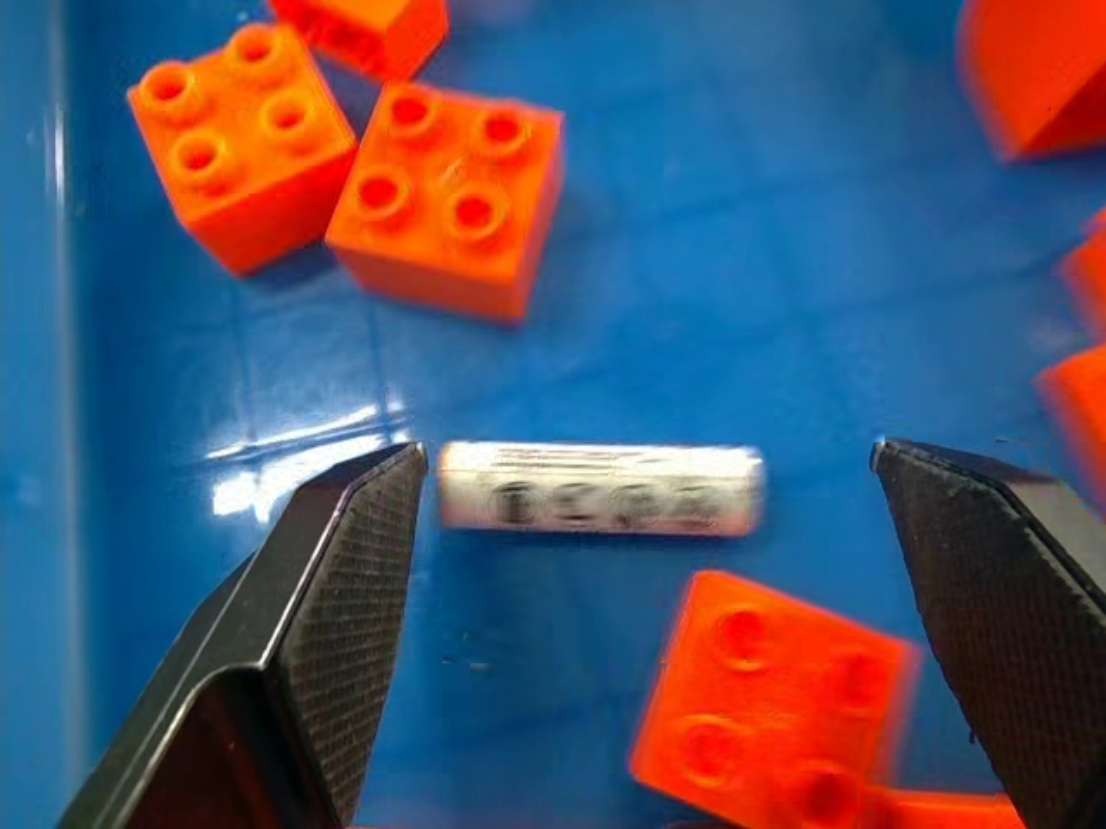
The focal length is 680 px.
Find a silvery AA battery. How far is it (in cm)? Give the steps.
Pixel: (562, 487)
Endpoints: (439, 486), (762, 491)
Size in pixels = sqrt((762 - 439)^2 + (491 - 486)^2) = 323 px
Physical size: about 5.0 cm
Depth = focal length * physical size / size in pixels = 680 * 5.0 / 323 = 10.5 cm
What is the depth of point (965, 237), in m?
0.128
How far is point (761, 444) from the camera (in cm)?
11.6
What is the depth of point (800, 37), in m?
0.141
